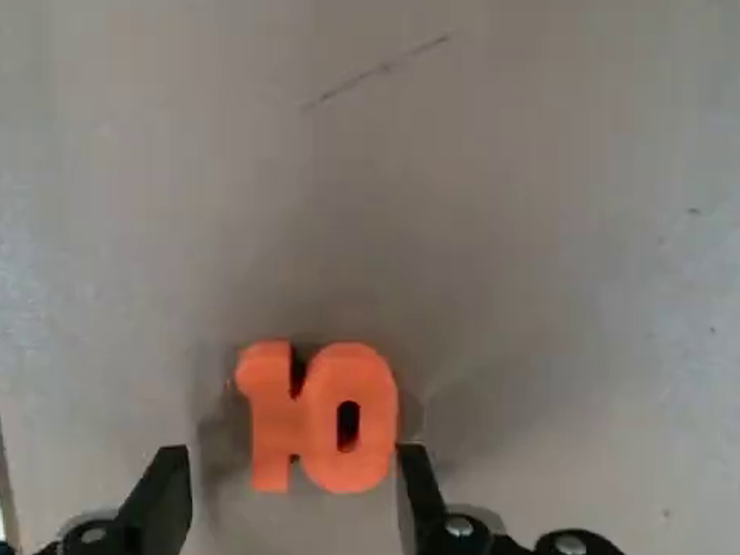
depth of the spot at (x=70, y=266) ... 146 mm.
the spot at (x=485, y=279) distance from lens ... 154 mm.
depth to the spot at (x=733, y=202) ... 153 mm.
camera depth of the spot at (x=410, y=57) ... 140 mm.
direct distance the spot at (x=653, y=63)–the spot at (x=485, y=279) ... 65 mm.
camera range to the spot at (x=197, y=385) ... 156 mm.
